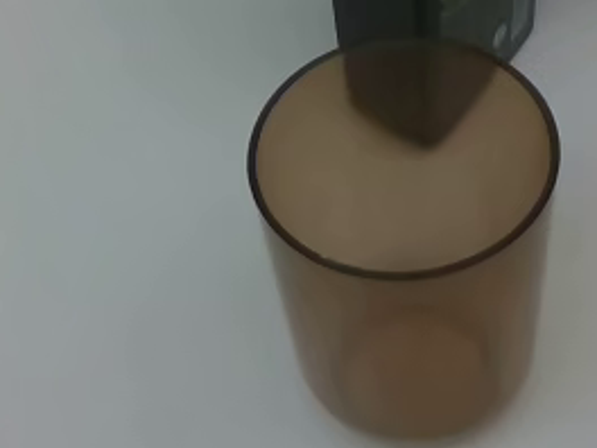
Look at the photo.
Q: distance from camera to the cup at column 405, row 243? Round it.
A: Approximately 15 in
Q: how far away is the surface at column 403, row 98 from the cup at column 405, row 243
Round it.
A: Approximately 2 in
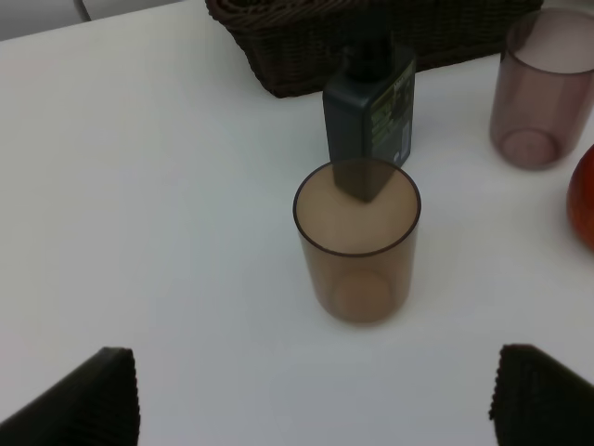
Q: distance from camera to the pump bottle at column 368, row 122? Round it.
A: Approximately 15 in
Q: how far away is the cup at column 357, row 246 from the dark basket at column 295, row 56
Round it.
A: Approximately 7 in
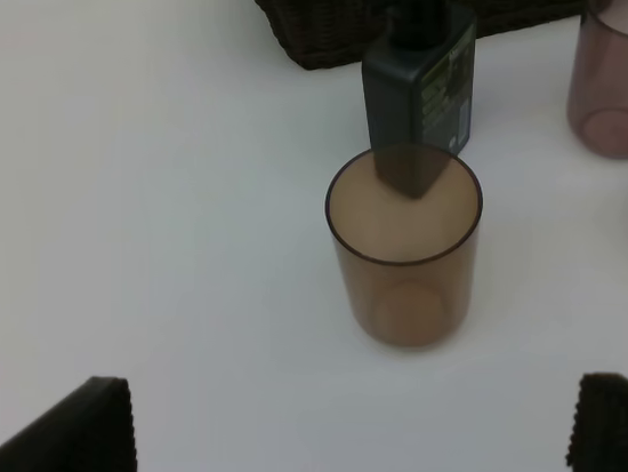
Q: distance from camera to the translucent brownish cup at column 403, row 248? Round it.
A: Approximately 15 in
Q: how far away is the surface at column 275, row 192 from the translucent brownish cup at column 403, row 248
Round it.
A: Approximately 4 in
